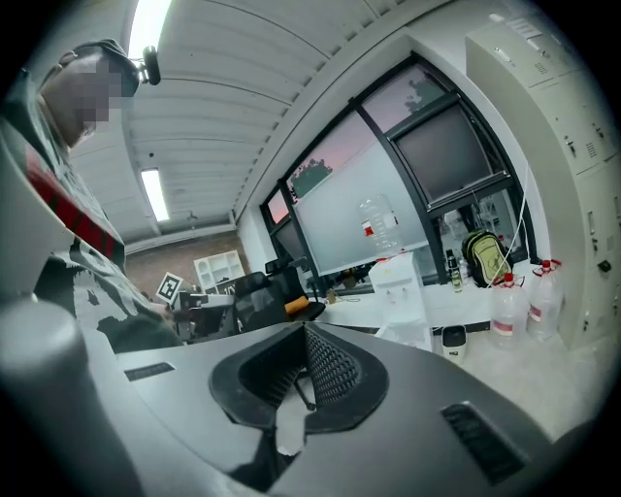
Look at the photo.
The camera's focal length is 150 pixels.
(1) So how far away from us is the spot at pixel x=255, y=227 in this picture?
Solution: approximately 294.2 centimeters
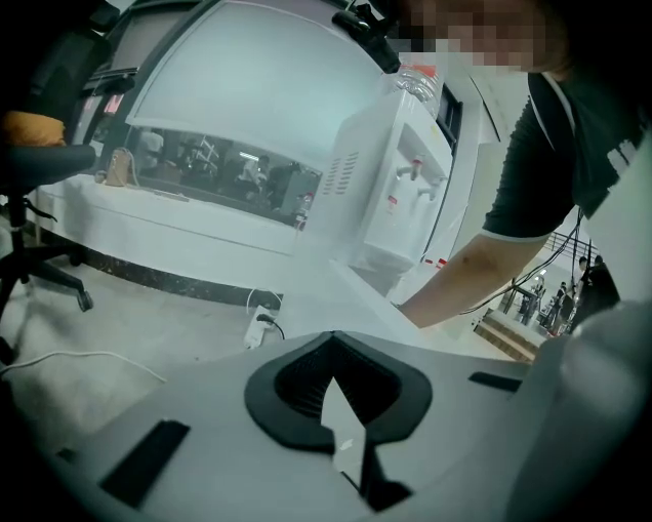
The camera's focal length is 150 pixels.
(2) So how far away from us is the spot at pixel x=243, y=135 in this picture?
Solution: approximately 67.2 centimeters
